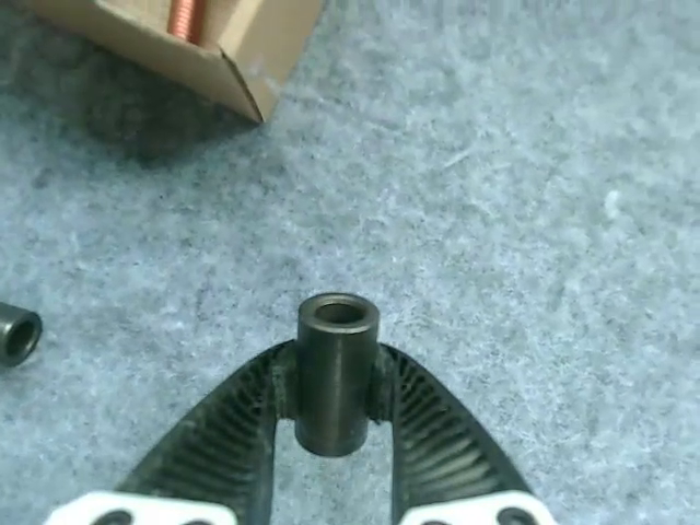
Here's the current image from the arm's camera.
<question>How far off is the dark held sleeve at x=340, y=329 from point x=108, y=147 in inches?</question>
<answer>Roughly 4.2in in a straight line.</answer>
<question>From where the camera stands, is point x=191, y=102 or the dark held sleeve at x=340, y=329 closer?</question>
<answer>Should be the dark held sleeve at x=340, y=329.</answer>
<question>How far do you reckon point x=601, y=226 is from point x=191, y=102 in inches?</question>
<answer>approx 5.5in</answer>
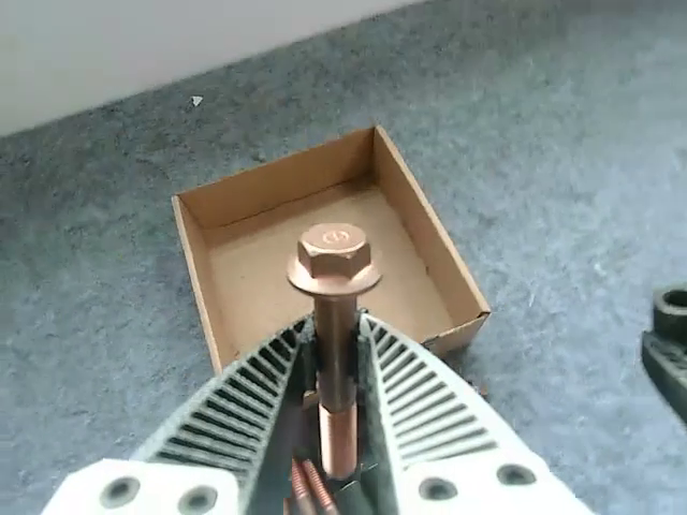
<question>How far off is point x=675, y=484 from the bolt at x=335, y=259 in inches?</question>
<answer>Roughly 11.0in in a straight line.</answer>
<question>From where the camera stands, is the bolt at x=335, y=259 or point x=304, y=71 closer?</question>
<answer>Should be the bolt at x=335, y=259.</answer>
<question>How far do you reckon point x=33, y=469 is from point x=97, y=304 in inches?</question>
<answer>approx 4.3in</answer>
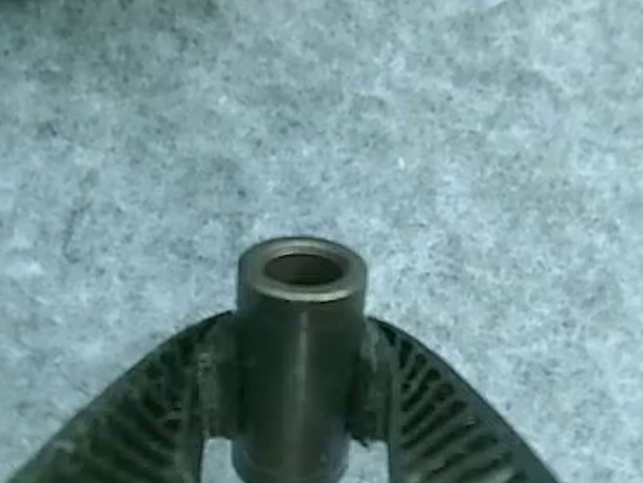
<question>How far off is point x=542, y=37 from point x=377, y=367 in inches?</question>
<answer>Roughly 3.0in in a straight line.</answer>
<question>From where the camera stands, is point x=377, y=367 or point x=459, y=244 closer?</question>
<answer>Should be point x=377, y=367.</answer>
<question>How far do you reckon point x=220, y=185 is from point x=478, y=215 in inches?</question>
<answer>approx 2.0in</answer>
